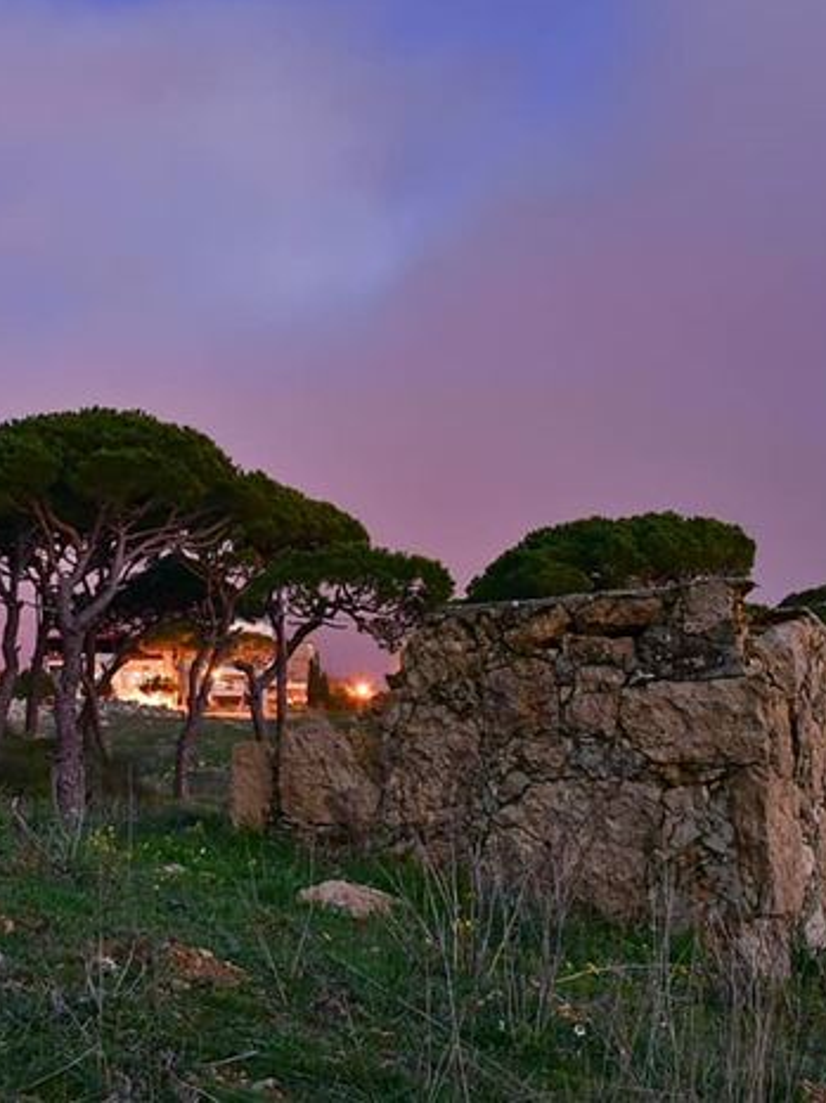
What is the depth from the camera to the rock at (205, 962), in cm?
509.8
